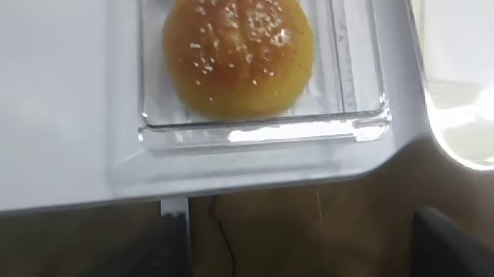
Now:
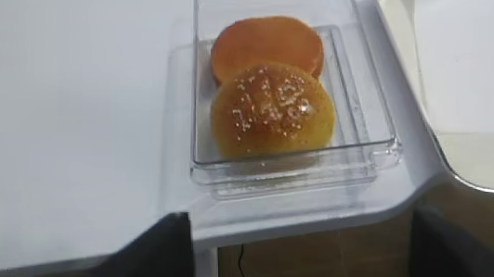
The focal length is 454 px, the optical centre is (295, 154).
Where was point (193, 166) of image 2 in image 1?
[143, 126]
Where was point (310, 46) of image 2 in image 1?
out of view
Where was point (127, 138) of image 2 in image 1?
[58, 53]
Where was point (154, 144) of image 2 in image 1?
[93, 66]
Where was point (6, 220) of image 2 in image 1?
out of view
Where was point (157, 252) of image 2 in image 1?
on the gripper
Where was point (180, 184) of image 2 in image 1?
[127, 123]
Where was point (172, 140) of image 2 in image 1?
[115, 61]
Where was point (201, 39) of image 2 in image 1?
out of view
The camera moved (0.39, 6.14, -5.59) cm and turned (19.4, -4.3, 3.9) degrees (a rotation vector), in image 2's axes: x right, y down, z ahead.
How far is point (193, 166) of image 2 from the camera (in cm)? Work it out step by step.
In image 1: (143, 126)
Lens distortion: small
With the camera's turn undone = (143, 126) rotated by (-19.4, 4.3, -3.9) degrees = (179, 292)
Shift in y = 292 − 166 = 126 px
Pixels from centre = 292 − 154 = 138 px
Depth = (focal length × move down − pixels from centre × move ahead) ÷ shift = (454 × 6.14 − 138 × (-5.59)) ÷ 126 = (2787.56 − (-771.42)) ÷ 126 = 3558.98 ÷ 126 = 28.2 cm
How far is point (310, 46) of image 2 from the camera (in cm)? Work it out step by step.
In image 1: out of view, so can't triangulate
Estimated depth ≈ 38.5 cm
